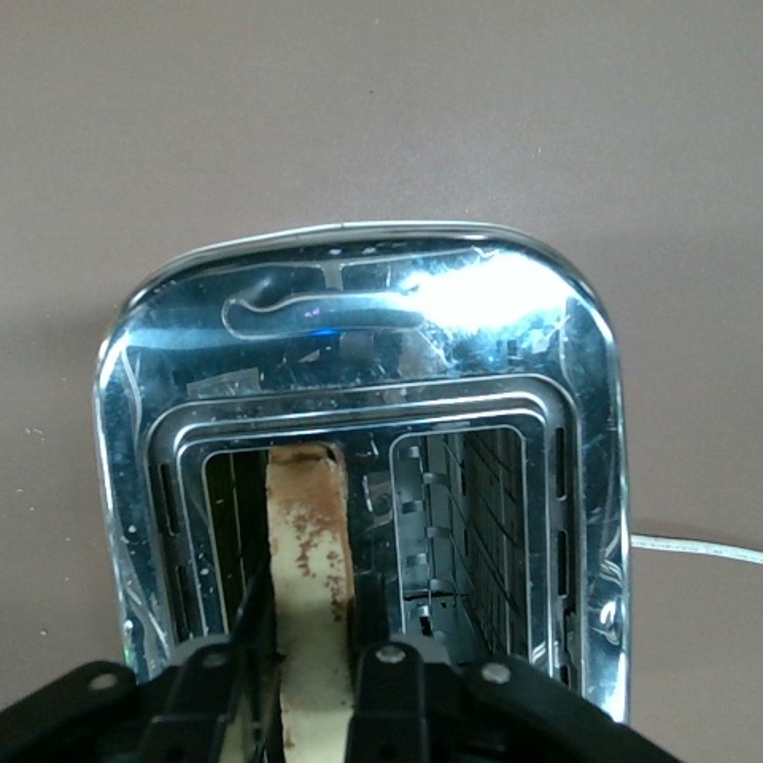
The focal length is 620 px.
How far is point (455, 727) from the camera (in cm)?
10.6
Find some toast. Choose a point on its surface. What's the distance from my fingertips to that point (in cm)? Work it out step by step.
Where the fingertips would meet: at (317, 608), depth ≈ 16.4 cm
Toast: at (305, 531), depth ≈ 15.1 cm
Forward = object depth - fingertip depth = 15.1 - 16.4 = -1.3 cm
Right of the fingertips ≈ -0.2 cm
Down from the fingertips ≈ -2.4 cm
Distance = √(forward² + right² + down²) = √((-1.3)² + (-0.2)² + (-2.4)²) = 2.7 cm
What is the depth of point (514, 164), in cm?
33.0
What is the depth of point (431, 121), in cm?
32.5
